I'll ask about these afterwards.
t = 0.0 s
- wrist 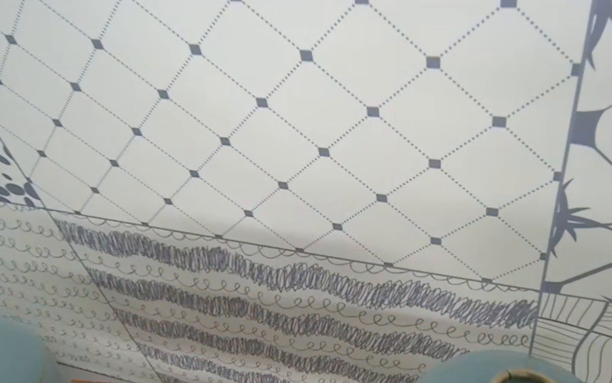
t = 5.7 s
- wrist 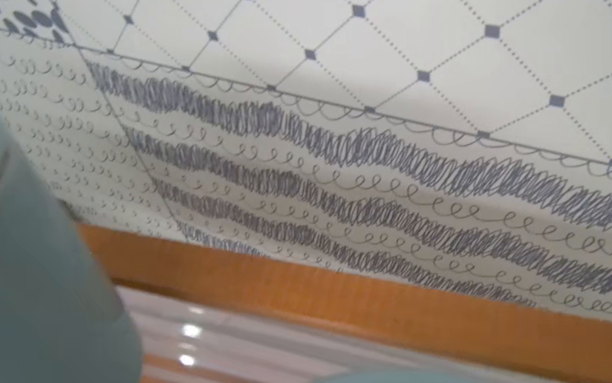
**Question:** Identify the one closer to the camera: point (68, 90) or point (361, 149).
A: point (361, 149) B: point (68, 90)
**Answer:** A

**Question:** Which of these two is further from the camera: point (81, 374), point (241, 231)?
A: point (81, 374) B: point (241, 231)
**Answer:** B

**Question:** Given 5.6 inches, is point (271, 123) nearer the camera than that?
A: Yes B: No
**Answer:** B

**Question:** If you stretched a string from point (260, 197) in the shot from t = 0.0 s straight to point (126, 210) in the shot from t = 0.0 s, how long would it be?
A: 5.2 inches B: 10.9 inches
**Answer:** A

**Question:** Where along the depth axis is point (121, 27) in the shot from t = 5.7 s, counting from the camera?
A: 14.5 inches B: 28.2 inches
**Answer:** A

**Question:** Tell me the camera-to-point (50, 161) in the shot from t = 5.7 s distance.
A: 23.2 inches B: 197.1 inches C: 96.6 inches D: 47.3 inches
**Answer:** A

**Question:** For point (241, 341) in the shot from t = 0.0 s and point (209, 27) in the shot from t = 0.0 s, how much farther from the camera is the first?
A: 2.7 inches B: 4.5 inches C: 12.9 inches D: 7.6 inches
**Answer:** D

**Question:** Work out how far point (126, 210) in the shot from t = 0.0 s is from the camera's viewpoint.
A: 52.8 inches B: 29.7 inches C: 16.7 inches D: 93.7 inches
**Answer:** C

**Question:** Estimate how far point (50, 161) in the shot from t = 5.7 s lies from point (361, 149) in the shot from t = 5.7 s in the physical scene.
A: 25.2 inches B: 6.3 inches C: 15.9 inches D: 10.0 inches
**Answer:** C

